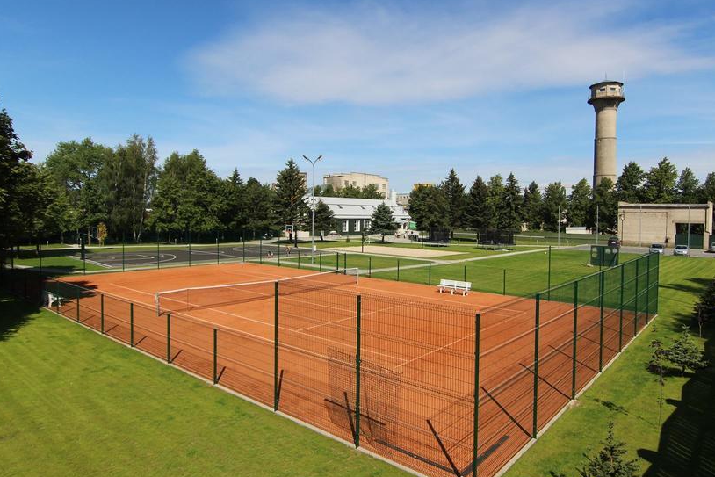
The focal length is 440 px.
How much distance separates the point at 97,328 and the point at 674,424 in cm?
2182

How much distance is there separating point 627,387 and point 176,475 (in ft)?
39.8

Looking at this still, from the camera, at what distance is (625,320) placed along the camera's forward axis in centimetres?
1872

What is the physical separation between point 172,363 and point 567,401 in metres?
12.7

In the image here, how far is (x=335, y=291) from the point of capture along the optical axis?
25936 millimetres

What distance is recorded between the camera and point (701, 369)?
13877 millimetres

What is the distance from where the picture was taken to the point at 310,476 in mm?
8894

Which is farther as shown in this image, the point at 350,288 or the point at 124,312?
the point at 350,288

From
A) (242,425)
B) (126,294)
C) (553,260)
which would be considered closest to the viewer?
(242,425)

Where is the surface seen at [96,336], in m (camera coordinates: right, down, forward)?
(-10.94, 4.08, 19.68)

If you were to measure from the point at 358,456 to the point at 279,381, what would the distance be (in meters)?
4.56

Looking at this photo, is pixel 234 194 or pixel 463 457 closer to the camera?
pixel 463 457

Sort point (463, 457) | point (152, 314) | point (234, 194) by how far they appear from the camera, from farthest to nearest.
point (234, 194)
point (152, 314)
point (463, 457)

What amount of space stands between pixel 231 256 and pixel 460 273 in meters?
28.6

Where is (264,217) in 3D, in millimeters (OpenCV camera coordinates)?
(-15367, -3606, 75760)

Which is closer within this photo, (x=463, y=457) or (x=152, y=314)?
(x=463, y=457)

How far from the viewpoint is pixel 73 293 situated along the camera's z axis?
80.9 ft

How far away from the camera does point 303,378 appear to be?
552 inches

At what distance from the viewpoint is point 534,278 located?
35866 millimetres

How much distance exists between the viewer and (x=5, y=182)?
2235 centimetres

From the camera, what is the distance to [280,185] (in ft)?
240

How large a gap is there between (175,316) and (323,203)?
5485 centimetres

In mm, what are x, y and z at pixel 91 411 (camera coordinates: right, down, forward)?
(-6857, 4483, 12215)
